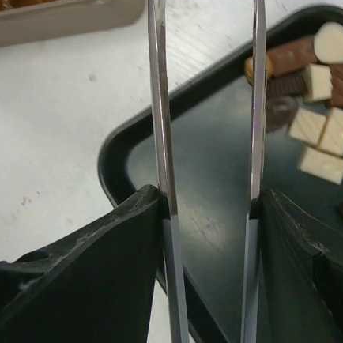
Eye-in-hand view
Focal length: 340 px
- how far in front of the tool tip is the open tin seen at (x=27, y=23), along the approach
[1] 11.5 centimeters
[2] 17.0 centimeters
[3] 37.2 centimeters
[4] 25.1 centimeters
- [2] 17.0 centimeters
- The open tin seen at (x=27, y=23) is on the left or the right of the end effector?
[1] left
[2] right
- [1] left
